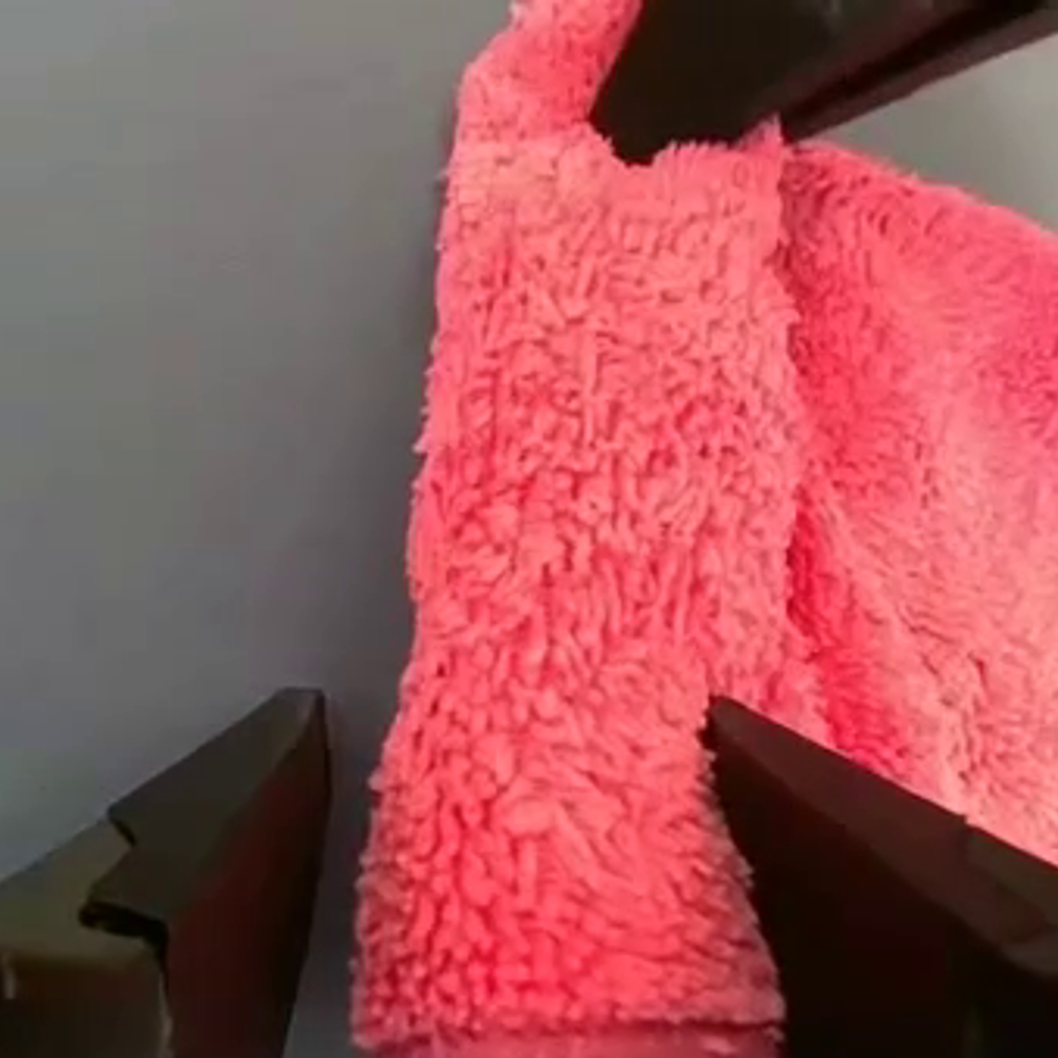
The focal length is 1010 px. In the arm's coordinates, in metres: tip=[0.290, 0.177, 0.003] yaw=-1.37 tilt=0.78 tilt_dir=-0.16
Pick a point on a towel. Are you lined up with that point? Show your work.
Towel: pixel (685, 354)
Spot straight below the gripper: (500, 736)
Error right in the image ≈ 0.019 m
Error up in the image ≈ 0.043 m
Image right, in the arm's axes = (cos(yaw), sin(yaw)) = (cos(-1.37), sin(-1.37)) = (0.199, -0.980)
Image up, in the arm's axes = (-sin(yaw), cos(yaw)) = (0.980, 0.199)
Move = error right × image right + error up × image up = 0.019 × (0.199, -0.980) + 0.043 × (0.980, 0.199) = (0.046, -0.010) m
New position = tip + move = (0.290, 0.177) + (0.046, -0.010) = (0.336, 0.167) m
Length of the move = √(0.046² + (-0.010)²) = 0.047 m
Lined up (within 0.02 m)? 0.047 ≥ 0.02, so no
